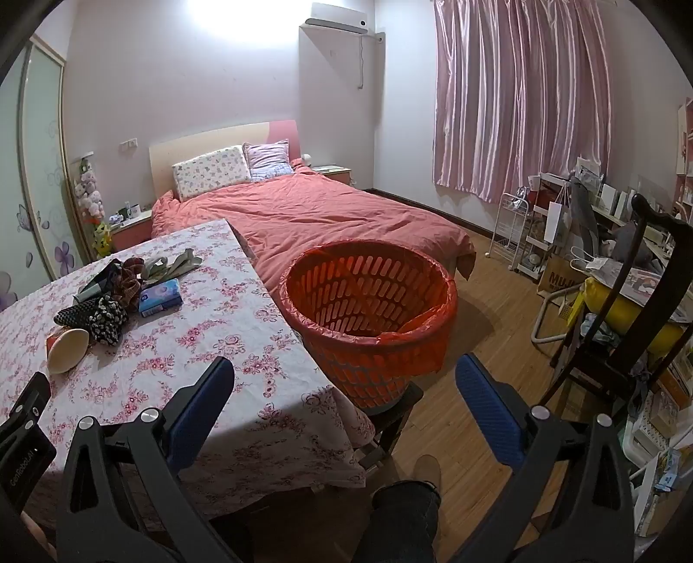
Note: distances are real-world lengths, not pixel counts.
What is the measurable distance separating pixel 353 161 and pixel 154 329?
125.81 inches

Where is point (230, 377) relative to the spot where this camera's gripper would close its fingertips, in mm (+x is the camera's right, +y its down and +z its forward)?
(-48, 2, -34)

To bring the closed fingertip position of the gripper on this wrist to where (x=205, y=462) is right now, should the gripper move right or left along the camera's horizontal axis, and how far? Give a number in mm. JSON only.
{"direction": "left", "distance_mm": 132}

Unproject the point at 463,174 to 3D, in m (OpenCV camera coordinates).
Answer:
(1.131, -1.044, 2.287)

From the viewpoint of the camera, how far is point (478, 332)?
1286 mm

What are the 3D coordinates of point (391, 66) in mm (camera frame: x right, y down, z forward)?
(532, -2573, 2401)

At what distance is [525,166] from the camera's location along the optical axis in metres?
1.712

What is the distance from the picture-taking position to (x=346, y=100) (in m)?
2.600

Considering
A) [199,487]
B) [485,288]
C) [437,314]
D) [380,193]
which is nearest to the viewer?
[199,487]

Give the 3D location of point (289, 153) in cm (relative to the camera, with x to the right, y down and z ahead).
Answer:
(-57.8, -129.5, 242.8)

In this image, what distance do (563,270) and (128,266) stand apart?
2.070 m

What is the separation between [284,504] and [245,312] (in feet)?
2.421

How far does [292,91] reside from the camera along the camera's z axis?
2.213 metres

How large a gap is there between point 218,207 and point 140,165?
110.7cm

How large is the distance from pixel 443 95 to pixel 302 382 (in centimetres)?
286.1

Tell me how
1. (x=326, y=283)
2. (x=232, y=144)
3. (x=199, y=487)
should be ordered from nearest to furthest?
(x=199, y=487), (x=326, y=283), (x=232, y=144)

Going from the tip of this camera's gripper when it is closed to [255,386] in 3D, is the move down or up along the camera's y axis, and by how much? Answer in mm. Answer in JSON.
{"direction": "down", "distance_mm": 65}

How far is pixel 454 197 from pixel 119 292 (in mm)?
2823

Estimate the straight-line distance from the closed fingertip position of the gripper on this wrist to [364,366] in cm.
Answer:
20.3

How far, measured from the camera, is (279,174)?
2.240 m

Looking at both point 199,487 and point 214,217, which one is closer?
point 199,487

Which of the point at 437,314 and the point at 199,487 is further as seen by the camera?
the point at 437,314

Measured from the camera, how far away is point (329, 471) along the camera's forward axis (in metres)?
0.289

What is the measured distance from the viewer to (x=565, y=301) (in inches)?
52.49

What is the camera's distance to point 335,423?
0.811 feet

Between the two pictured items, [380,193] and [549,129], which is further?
[380,193]

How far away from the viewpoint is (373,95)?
9.037 feet
